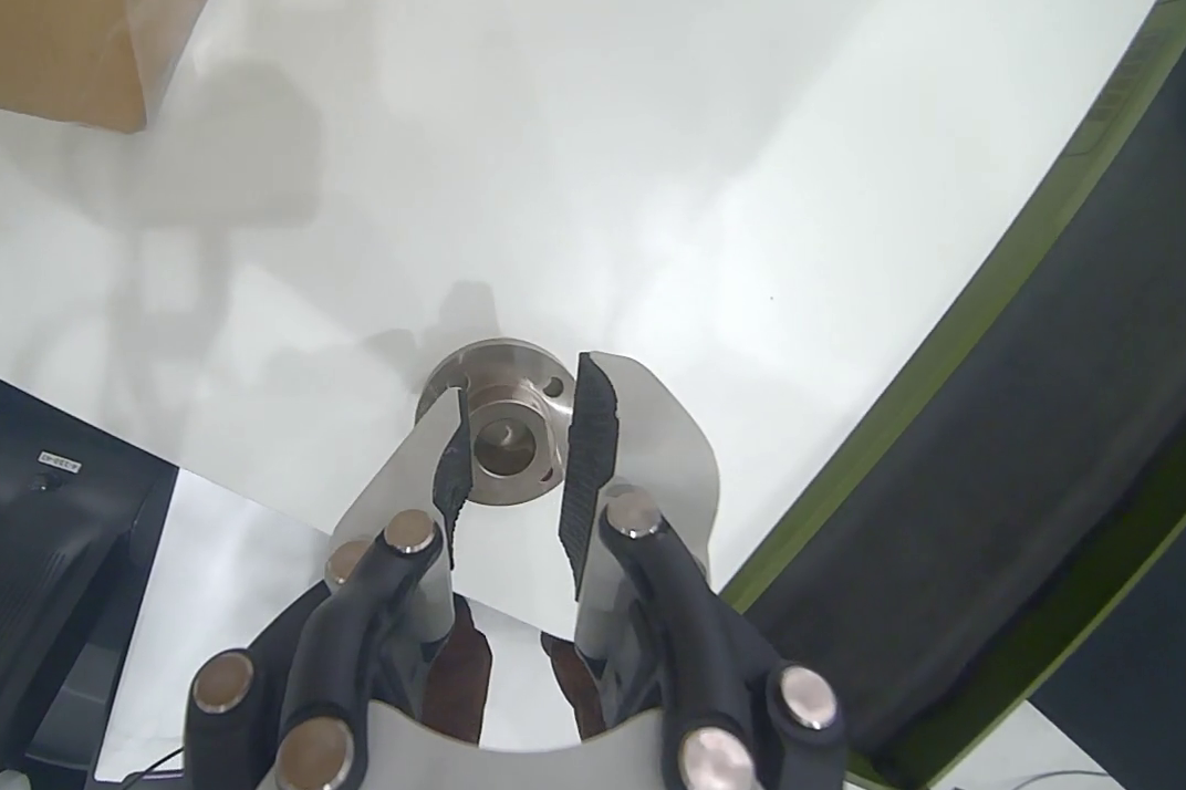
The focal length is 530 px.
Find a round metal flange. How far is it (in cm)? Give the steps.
Position in the image: (516, 385)
Edge pixels: (461, 347), (553, 487)
Apparent span = √((553 - 461)² + (487 - 347)²) = 168 px
True span ≈ 5.5 cm
Depth = focal length × true span / apparent span = 530 × 5.5 / 168 = 17.4 cm
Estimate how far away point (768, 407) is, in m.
0.185
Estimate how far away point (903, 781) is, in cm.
53.0
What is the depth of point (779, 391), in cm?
18.3
